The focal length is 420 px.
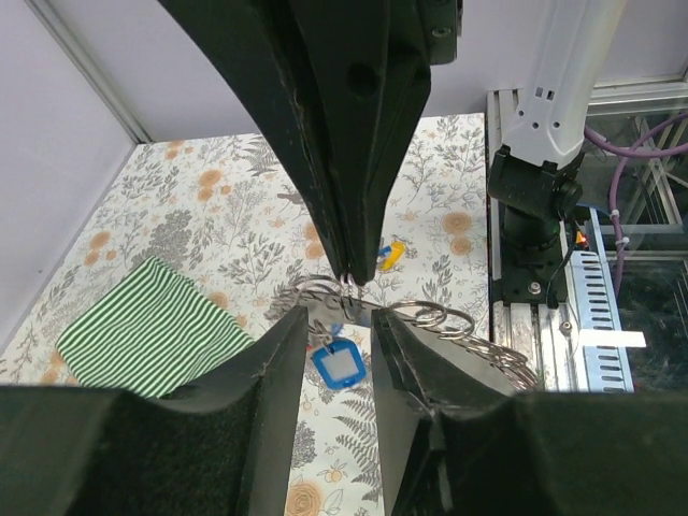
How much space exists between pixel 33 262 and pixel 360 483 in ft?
2.177

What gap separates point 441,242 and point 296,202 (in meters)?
0.245

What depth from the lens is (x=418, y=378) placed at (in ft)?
0.270

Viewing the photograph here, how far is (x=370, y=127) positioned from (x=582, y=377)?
423mm

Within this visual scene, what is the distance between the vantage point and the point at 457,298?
50.9 centimetres

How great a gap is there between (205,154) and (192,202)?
0.131 meters

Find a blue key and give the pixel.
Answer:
(341,367)

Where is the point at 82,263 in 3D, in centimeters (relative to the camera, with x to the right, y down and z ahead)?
(-45.2, 0.1, 70.7)

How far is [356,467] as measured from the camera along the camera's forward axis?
425 mm

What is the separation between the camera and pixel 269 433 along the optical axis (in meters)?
0.080

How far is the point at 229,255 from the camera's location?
63.8 cm

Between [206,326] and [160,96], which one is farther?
[160,96]

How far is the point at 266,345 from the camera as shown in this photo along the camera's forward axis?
0.102 m

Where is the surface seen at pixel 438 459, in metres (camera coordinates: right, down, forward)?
(0.012, 0.025, 0.053)

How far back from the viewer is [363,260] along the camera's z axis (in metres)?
0.143

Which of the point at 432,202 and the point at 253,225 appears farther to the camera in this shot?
the point at 253,225

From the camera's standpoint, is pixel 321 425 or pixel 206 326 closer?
pixel 321 425

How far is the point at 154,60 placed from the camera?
30.36 inches
